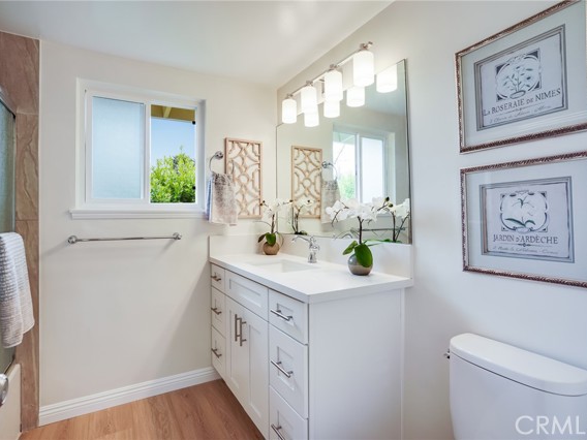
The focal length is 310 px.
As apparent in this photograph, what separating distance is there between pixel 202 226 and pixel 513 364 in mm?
1828

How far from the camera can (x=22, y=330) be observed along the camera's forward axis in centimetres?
131

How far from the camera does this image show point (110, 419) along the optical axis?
179cm

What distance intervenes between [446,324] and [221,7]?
1.80 meters

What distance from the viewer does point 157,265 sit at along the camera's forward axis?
6.70 feet

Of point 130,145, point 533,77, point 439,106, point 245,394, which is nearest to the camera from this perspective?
point 533,77

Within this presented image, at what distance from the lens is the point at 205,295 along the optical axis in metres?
2.21

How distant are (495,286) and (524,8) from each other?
38.5 inches

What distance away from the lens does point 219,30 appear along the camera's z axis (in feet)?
5.59

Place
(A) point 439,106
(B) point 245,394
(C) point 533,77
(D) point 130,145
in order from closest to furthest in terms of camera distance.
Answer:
(C) point 533,77 → (A) point 439,106 → (B) point 245,394 → (D) point 130,145

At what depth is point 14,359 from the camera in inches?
64.7

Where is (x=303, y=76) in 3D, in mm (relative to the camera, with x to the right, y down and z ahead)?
(65, -1008, 2189)

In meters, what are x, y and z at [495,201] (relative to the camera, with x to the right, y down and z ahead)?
(0.74, -0.07, 1.18)

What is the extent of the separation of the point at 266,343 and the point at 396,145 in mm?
1147

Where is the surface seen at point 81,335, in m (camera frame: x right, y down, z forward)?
(-1.29, 0.70, 1.83)

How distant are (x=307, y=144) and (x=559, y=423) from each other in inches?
70.1

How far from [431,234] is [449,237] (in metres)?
0.08

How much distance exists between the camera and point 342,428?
1.27 metres

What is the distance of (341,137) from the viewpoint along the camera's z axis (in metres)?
1.87

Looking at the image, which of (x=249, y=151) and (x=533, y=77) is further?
(x=249, y=151)

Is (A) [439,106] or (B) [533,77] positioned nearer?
(B) [533,77]

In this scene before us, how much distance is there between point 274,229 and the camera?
7.87ft

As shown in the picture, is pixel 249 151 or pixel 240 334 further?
pixel 249 151
